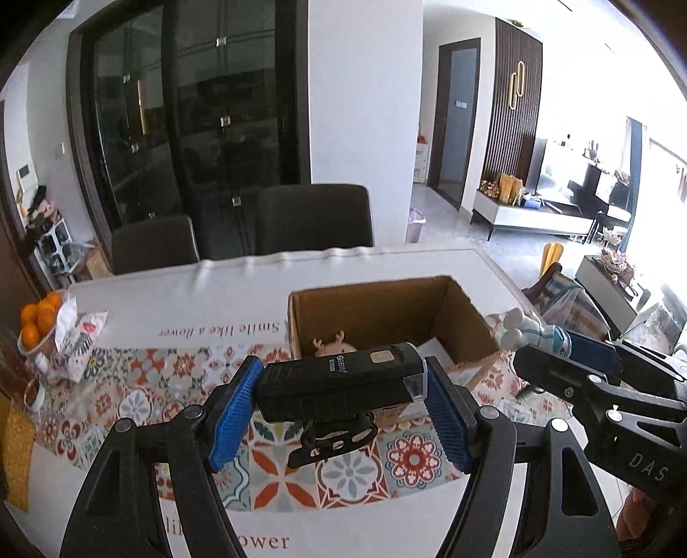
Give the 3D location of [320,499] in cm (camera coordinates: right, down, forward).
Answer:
(-2.7, 27.0, 26.5)

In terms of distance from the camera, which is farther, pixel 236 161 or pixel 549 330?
pixel 236 161

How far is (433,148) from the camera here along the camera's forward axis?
3123 mm

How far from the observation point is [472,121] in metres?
2.10

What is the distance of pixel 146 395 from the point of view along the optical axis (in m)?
0.36

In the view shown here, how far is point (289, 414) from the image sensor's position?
10.3cm

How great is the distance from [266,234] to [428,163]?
3355mm

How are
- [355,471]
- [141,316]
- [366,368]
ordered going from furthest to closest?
[141,316]
[355,471]
[366,368]

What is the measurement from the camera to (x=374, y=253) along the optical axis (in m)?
0.69

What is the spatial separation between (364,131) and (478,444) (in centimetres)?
147.7

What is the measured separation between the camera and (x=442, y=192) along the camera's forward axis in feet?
10.74

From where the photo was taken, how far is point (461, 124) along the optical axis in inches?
112.12

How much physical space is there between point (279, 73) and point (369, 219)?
3.324 feet

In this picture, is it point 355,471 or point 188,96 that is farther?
point 188,96

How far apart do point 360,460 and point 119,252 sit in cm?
92.6

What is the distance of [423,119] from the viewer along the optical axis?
307.6cm

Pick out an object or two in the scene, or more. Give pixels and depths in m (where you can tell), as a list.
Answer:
- black bike light [339, 382]: 0.101 m
- table [387, 262]: 0.664 m
- small antlered toy [329, 346]: 0.388 m
- oranges [41, 320]

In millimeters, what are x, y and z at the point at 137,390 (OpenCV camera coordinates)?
(-381, 185, 360)
